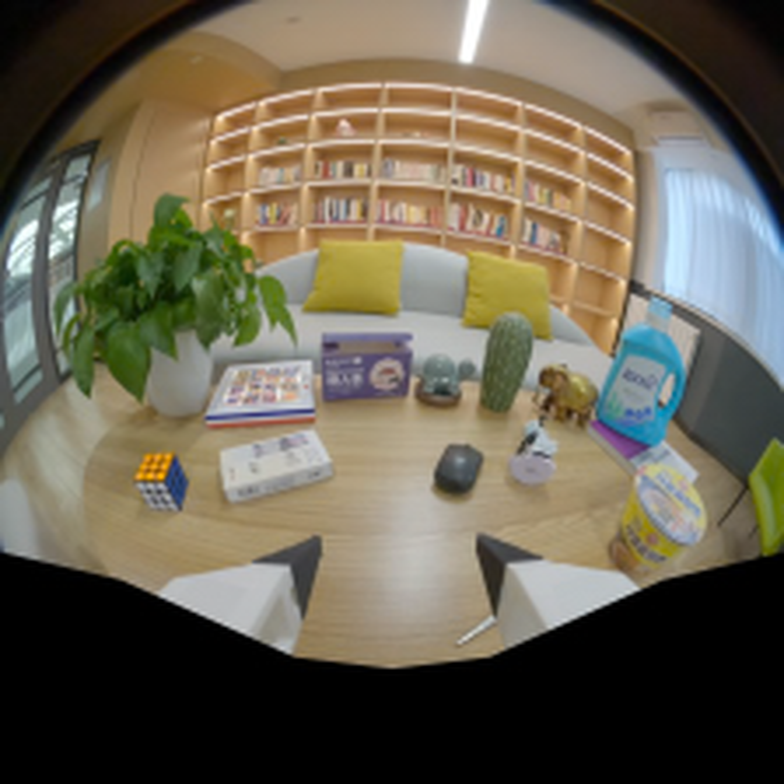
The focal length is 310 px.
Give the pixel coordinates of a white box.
column 274, row 463
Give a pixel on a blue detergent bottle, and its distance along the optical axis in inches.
column 642, row 376, 16.2 inches
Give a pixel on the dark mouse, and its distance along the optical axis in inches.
column 460, row 467, 14.8 inches
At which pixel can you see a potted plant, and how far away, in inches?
column 166, row 306, 12.6 inches
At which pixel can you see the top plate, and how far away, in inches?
Top plate not visible.
